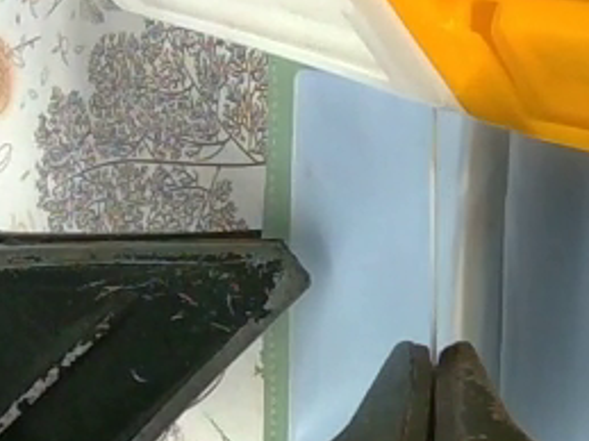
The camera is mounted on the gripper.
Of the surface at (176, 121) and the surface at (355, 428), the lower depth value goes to the surface at (355, 428).
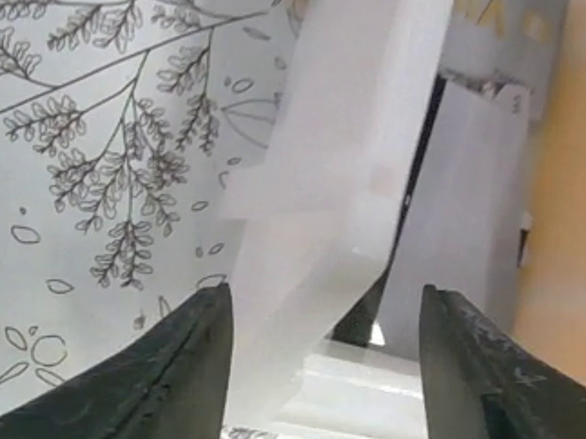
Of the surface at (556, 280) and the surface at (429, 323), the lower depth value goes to the surface at (429, 323).
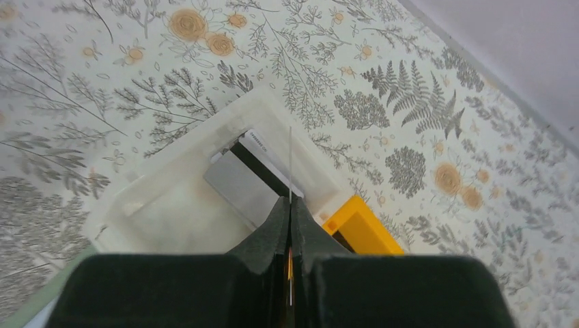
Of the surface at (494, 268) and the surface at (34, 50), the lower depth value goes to the surface at (34, 50).
